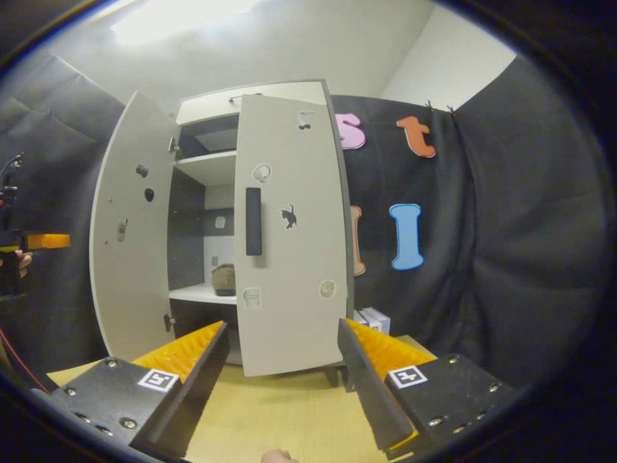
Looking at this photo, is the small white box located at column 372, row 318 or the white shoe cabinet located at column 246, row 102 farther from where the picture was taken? The more distant is the small white box.
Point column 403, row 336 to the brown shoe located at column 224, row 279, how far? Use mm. I get 855 mm.
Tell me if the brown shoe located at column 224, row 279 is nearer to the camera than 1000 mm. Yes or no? Yes.
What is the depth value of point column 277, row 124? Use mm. The depth is 457 mm.
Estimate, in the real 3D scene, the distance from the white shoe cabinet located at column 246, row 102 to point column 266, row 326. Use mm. They're about 568 mm apart.
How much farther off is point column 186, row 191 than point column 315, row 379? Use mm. About 147 mm further away.
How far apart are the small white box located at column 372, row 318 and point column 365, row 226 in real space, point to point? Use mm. It comes to 446 mm.
